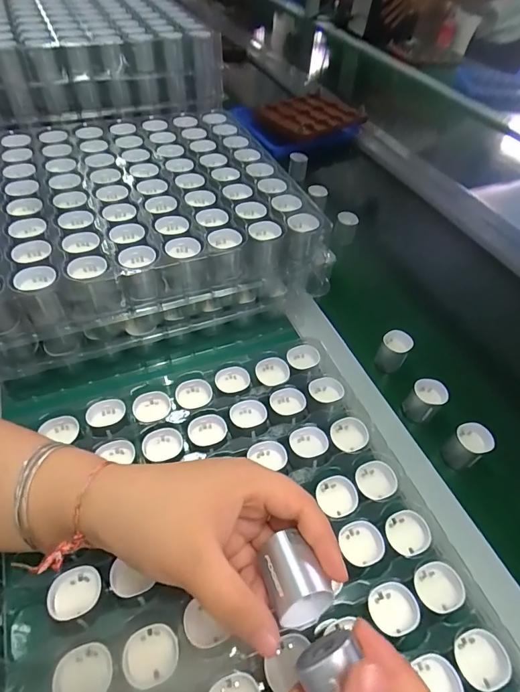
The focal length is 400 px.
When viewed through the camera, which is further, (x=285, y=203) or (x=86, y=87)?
(x=86, y=87)

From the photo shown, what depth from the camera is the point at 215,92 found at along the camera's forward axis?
1.931 feet

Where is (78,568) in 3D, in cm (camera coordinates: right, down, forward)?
(-11.6, 14.2, 25.6)

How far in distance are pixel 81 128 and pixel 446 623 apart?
59.3 centimetres

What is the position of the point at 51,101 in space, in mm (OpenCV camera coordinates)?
(-265, -312, 511)

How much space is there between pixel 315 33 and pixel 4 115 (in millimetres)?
1417

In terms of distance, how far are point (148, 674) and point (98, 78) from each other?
23.95 inches

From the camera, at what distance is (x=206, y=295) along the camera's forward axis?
365 millimetres

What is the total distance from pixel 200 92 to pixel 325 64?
1495 mm

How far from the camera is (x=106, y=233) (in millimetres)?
356

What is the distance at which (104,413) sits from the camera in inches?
13.24

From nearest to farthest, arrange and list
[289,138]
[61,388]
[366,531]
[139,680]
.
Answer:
1. [139,680]
2. [366,531]
3. [61,388]
4. [289,138]

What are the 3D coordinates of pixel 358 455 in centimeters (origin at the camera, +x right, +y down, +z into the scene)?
(7.6, 8.5, 31.1)

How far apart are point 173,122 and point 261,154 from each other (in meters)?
0.132

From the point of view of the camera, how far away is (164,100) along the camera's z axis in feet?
1.795

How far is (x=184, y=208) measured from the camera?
15.04 inches

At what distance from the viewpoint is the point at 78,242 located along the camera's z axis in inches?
13.98

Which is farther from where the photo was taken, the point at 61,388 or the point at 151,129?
the point at 151,129

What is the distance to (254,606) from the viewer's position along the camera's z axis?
0.641 ft

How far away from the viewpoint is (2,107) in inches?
18.84

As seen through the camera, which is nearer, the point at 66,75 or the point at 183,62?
the point at 66,75

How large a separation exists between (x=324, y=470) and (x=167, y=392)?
5.74 inches

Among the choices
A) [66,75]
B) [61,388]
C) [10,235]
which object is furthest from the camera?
[66,75]
